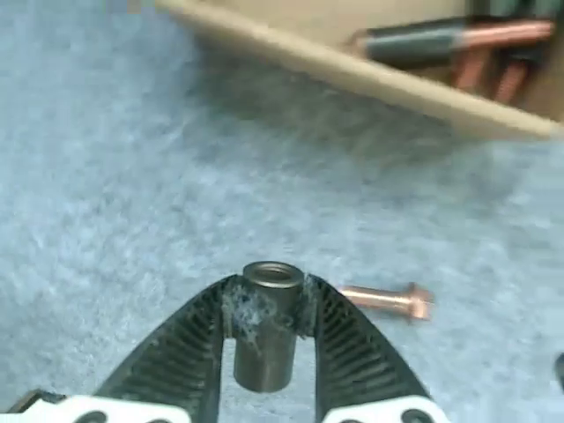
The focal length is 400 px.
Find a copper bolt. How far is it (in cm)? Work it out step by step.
Pixel: (385, 300)
Endpoints: (353, 286), (431, 306)
Span in pixels = sqrt((431 - 353)**2 + (306 - 286)**2) = 81 px
Physical span ~ 4.0 cm
Depth = focal length * physical span / span in pixels = 400 * 4.0 / 81 = 19.8 cm
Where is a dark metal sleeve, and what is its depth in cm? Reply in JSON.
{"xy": [266, 338], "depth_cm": 10.8}
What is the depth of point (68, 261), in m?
0.218
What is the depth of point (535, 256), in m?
0.191
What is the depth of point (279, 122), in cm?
19.1
